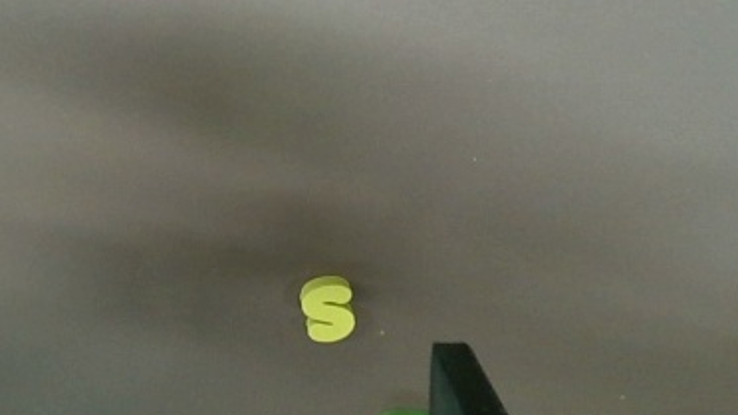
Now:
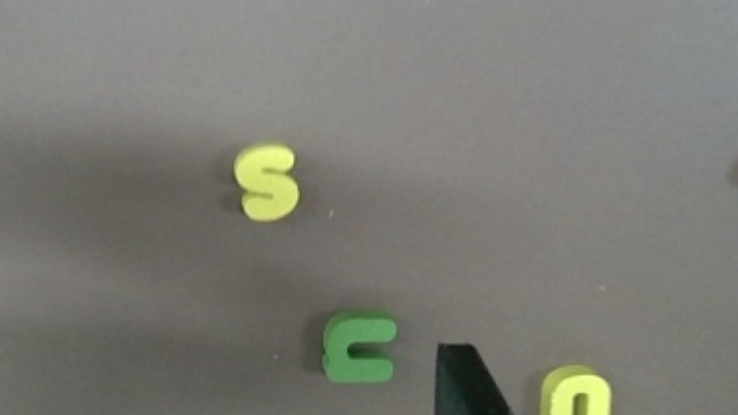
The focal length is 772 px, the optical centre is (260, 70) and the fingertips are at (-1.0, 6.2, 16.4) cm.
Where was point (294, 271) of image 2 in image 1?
[348, 378]
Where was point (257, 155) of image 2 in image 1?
[320, 290]
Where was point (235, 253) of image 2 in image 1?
[298, 361]
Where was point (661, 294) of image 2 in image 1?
[677, 405]
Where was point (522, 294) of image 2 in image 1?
[549, 401]
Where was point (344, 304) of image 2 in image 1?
[391, 404]
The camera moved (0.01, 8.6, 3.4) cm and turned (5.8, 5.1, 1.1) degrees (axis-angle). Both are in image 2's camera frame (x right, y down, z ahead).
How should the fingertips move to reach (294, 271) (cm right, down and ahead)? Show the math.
Match in image 1: (348, 378)
Lens distortion: small
Without the rotation = (348, 378) rotated by (-5.8, -5.1, -1.1) degrees = (288, 469)
Shift in y = 469 - 271 = 198 px
Pixels from centre = 469 - 70 = 399 px
Depth = (focal length * move down - pixels from centre * move ahead) / shift = (772 * 8.6 - 399 * 3.4) / 198 = (6639.2 - 1356.6) / 198 = 5282.6 / 198 = 26.7 cm
Right of the camera = (x - centre x) * depth / focal length = (294 - 260) * 26.7 / 772 = 1.2 cm
Down from the camera = (y - centre y) * depth / focal length = (271 - 70) * 26.7 / 772 = 7.0 cm
Offset = (right, down, depth) - fingertips = (1.2, 7.0, 26.7) - (-1.0, 6.2, 16.4) = (2.2, 0.8, 10.3) cm
If I closed now, would that point be between the fingertips? no
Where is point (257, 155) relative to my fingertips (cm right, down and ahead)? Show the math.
Match in image 1: (320, 290)
Lens distortion: small
Without the rotation = (320, 290) rotated by (-5.8, -5.1, -1.1) degrees = (257, 376)
Shift in y = 376 - 155 = 221 px
Pixels from centre = 376 - 70 = 306 px
Depth = (focal length * move down - pixels from centre * move ahead) / shift = (772 * 8.6 - 306 * 3.4) / 221 = (6639.2 - 1040.4) / 221 = 5598.8 / 221 = 25.3 cm
Right of the camera = (x - centre x) * depth / focal length = (257 - 260) * 25.3 / 772 = -0.1 cm
Down from the camera = (y - centre y) * depth / focal length = (155 - 70) * 25.3 / 772 = 2.8 cm
Offset = (right, down, depth) - fingertips = (-0.1, 2.8, 25.3) - (-1.0, 6.2, 16.4) = (0.9, -3.4, 8.9) cm
If I closed now, would that point be between the fingertips? no
